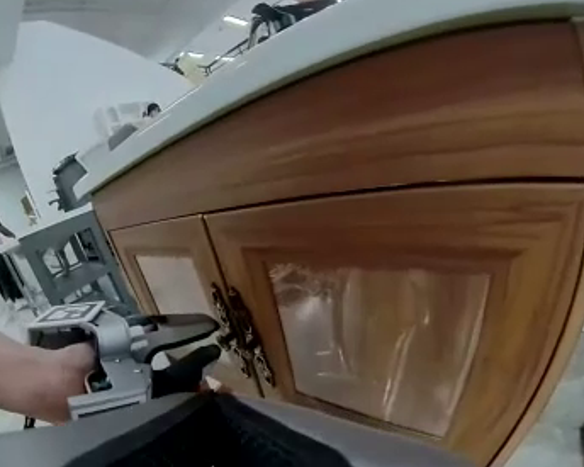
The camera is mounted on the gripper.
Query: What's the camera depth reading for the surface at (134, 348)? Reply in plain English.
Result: 17.9 cm from the camera.
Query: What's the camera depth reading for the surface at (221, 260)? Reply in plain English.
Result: 25.8 cm from the camera.
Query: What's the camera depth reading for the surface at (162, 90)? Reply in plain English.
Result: 367.6 cm from the camera.
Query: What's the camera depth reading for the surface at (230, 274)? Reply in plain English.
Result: 25.9 cm from the camera.
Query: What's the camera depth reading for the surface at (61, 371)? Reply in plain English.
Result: 12.2 cm from the camera.
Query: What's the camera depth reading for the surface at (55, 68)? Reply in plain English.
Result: 208.3 cm from the camera.
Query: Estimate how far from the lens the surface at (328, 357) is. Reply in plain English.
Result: Close to 23.8 cm.
